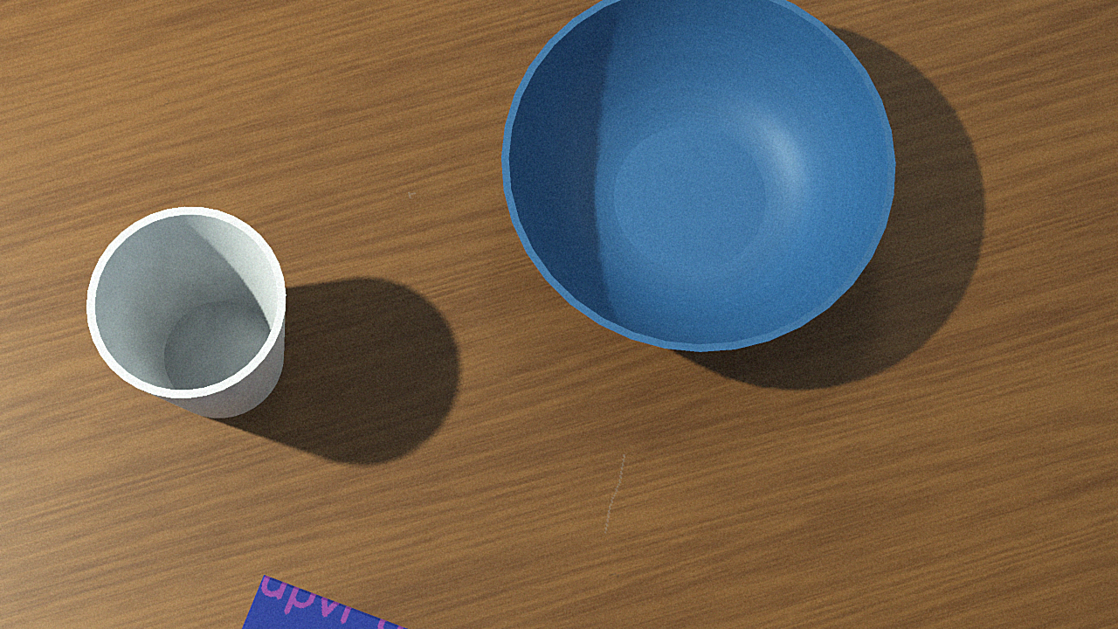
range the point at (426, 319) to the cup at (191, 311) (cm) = 9.6
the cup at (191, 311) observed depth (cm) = 83.0
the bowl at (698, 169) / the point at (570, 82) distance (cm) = 6.6
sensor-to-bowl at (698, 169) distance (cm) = 84.8
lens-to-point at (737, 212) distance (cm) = 84.3
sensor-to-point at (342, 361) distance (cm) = 82.9
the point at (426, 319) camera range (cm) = 83.4
